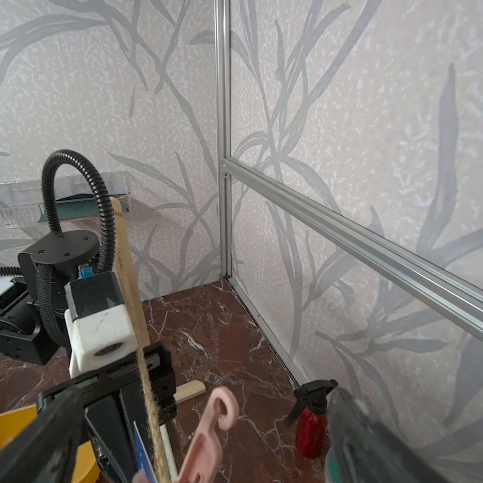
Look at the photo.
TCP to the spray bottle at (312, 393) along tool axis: 22.5 cm.
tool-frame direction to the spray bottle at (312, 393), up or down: Down.
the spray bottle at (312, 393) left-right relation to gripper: Right.
